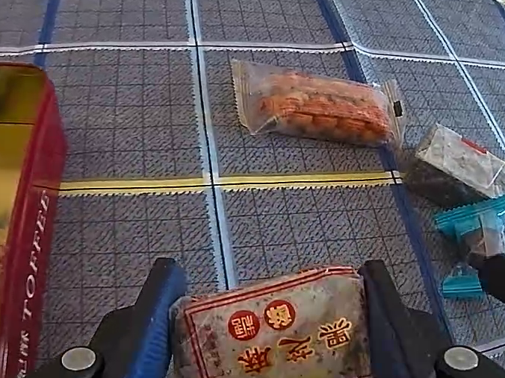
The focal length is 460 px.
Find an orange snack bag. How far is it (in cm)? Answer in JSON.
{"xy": [320, 110], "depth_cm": 25.2}
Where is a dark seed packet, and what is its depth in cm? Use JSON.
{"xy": [458, 166], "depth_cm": 24.1}
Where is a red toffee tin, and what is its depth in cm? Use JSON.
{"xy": [28, 215], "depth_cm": 16.6}
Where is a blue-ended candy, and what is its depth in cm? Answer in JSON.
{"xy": [473, 244], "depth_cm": 21.7}
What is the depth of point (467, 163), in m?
0.24
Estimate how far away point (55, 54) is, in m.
0.27
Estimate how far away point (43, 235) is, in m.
0.19
